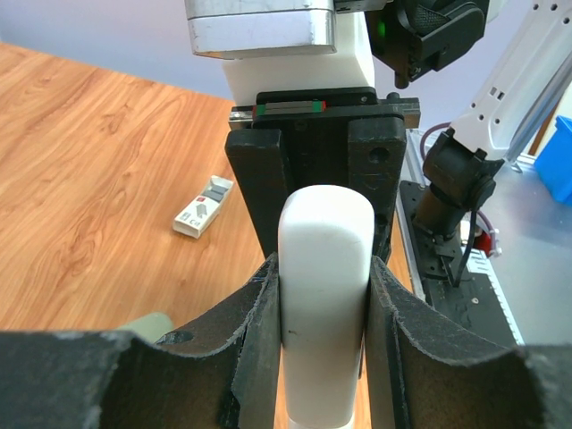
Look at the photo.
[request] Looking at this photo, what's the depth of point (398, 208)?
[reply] 0.573 m
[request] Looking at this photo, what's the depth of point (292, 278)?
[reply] 0.114 m
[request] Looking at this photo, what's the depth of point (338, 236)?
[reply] 0.104 m
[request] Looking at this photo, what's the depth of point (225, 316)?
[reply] 0.090 m
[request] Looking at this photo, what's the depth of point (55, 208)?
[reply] 0.443 m
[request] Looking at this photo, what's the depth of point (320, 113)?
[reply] 0.154 m
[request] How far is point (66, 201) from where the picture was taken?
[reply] 0.455 m
